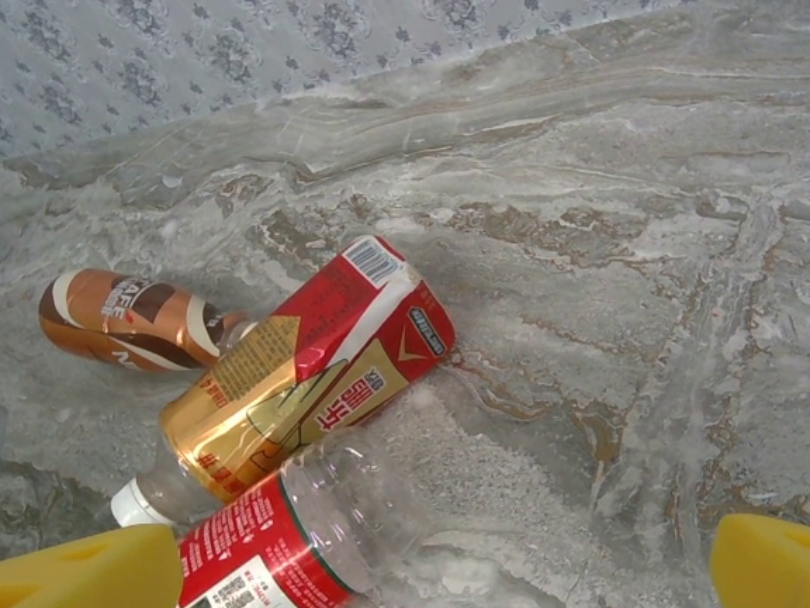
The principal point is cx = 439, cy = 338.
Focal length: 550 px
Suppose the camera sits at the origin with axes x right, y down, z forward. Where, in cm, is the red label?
[-6.1, 8.2, 20.5]
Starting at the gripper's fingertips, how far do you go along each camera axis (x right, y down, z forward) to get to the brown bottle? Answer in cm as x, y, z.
[-18.9, -4.5, 22.9]
